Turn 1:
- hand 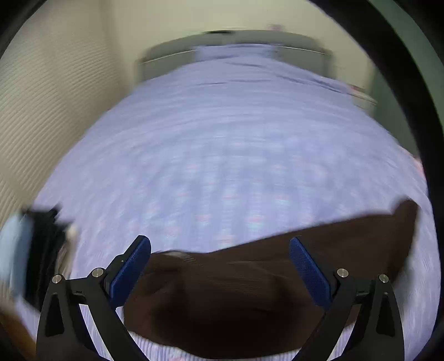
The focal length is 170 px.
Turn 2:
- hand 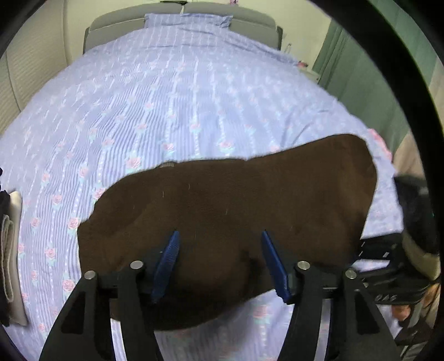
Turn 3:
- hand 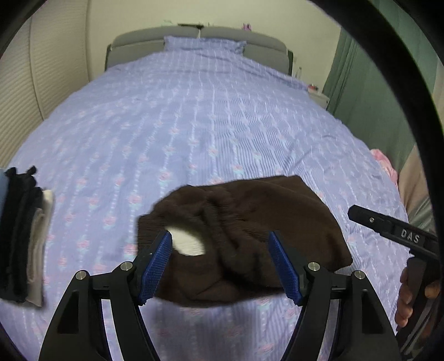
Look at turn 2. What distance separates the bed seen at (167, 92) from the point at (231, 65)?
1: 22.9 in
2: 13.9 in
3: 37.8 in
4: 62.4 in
2
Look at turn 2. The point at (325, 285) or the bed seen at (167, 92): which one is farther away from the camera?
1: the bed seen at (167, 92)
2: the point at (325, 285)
1
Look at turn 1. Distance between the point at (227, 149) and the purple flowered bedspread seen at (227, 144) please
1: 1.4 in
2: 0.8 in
2
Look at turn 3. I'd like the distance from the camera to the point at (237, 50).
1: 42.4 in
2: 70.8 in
1
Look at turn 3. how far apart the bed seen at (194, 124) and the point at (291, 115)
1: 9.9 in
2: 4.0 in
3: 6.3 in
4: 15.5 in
4
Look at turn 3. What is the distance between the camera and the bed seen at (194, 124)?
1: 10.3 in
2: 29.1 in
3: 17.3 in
3
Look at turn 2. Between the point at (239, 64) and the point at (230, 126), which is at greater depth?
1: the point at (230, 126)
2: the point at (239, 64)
2
